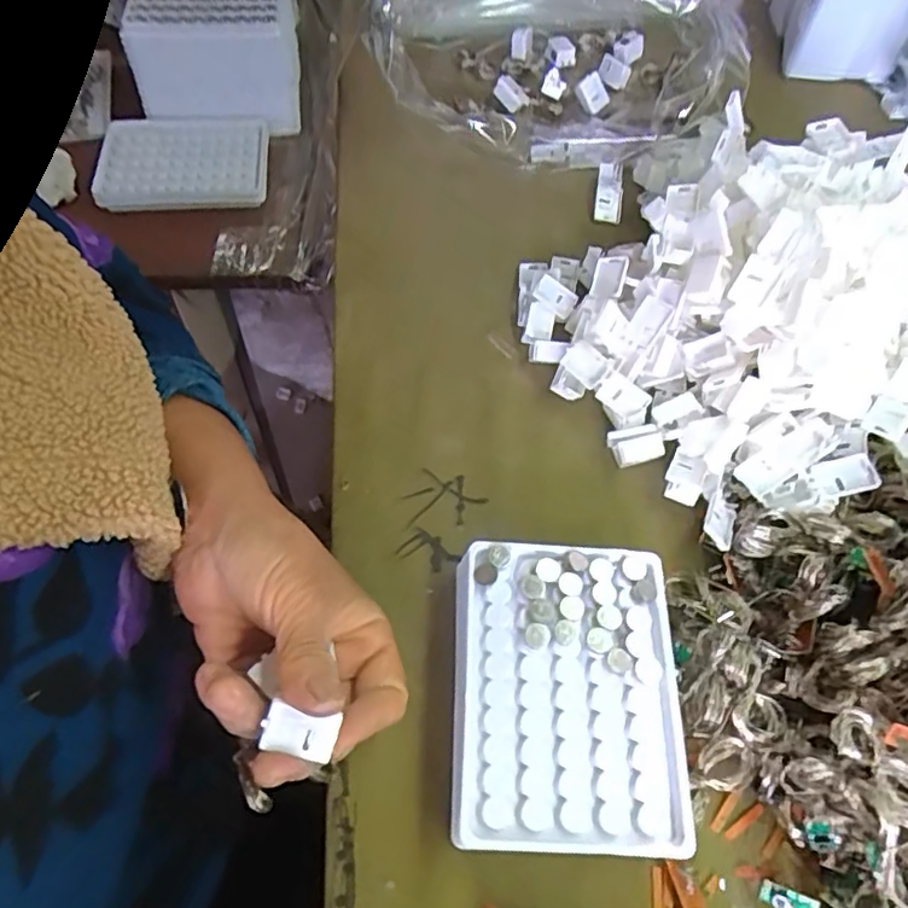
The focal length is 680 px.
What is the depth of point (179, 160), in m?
0.552
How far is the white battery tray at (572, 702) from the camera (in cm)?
30.8
